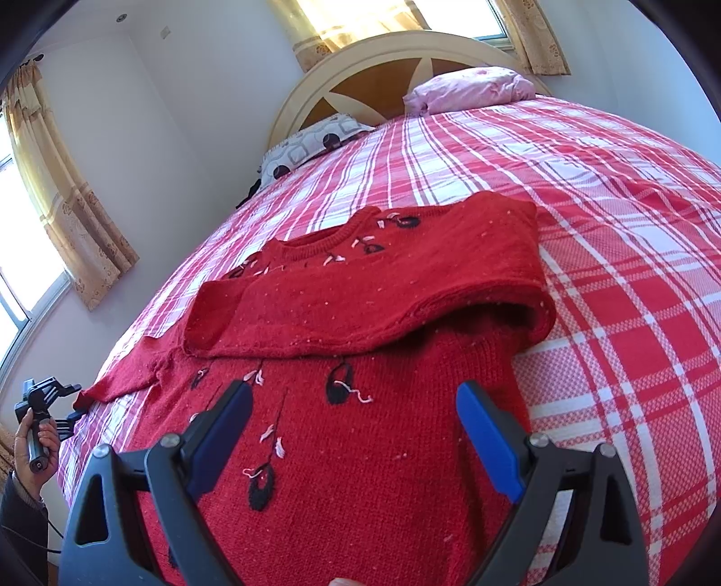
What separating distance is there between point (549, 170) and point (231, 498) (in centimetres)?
45.6

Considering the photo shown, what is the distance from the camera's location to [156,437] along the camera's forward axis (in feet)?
0.656

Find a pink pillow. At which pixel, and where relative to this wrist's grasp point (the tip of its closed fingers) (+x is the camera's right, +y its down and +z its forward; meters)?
[473, 88], offset (0.498, -0.940, 0.656)

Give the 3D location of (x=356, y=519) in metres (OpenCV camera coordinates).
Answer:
(0.002, 0.094, 0.098)

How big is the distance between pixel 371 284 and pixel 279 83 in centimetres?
186.0

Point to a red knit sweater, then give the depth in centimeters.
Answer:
[383, 451], 12.0 centimeters

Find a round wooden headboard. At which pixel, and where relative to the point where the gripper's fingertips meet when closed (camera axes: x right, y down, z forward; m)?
(374, 77), offset (0.125, -1.348, 1.032)

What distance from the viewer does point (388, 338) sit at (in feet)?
0.522

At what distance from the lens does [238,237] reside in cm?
63.0

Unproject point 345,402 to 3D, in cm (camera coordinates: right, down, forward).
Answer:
(-0.4, 5.5, 15.4)

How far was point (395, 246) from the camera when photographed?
258mm

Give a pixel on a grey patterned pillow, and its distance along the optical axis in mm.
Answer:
(311, 144), 1123 mm

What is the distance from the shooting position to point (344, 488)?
0.113 metres

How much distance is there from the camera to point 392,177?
450 mm

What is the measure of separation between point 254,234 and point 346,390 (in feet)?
1.591

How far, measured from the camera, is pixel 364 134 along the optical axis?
3.616ft

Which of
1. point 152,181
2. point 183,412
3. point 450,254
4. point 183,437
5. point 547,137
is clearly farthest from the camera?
point 152,181

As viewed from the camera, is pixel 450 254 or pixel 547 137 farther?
pixel 547 137

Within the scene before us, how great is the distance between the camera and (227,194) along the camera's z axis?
1940 millimetres

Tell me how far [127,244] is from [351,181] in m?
1.395
